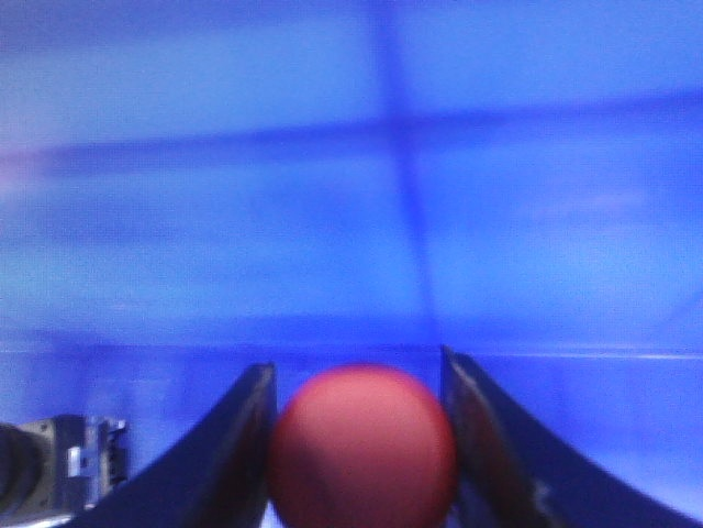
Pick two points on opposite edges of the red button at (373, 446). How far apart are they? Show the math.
Real size ≈ 3.4 cm
Edges: (270, 446), (456, 446)
Size in pixels = 456 - 270 = 186 px
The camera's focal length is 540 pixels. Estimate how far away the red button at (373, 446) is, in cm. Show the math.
Distance from the camera = focal length × real size / size in pixels = 540 × 3.4 / 186 = 9.9 cm
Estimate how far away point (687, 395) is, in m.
0.151
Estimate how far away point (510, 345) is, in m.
0.151
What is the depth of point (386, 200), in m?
0.079
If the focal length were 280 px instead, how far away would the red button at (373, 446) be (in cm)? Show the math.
Distance from the camera = focal length × real size / size in pixels = 280 × 3.4 / 186 = 5.1 cm
